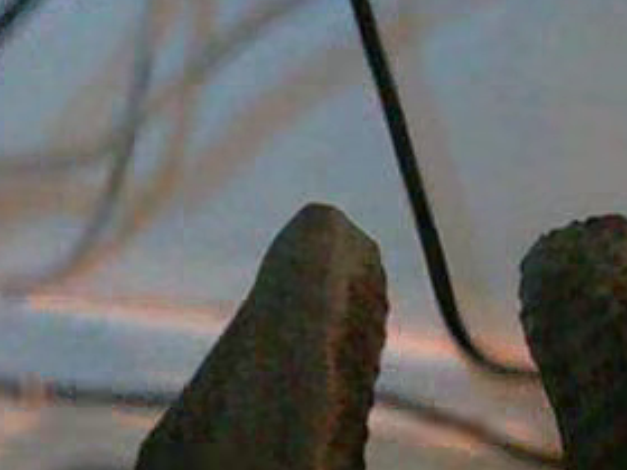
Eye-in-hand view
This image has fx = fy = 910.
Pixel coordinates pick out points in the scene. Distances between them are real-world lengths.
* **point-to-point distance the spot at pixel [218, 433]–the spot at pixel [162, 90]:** 12.0 in
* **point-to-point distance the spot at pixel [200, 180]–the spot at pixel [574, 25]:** 6.3 in
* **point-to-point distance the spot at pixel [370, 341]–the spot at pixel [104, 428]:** 12.4 in
